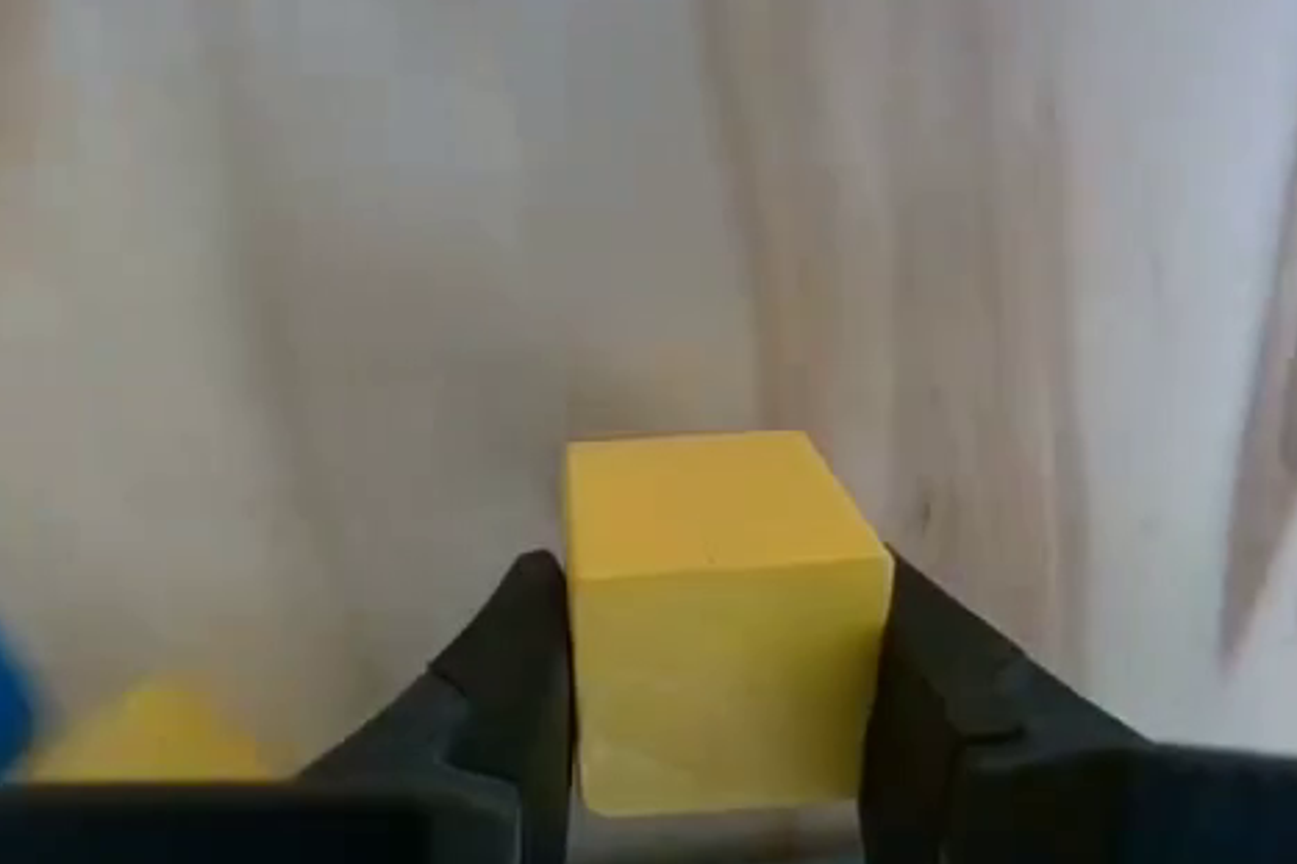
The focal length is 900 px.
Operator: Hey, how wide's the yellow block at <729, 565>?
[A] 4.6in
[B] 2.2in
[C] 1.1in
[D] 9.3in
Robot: C
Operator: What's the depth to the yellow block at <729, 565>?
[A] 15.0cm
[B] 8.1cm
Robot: B
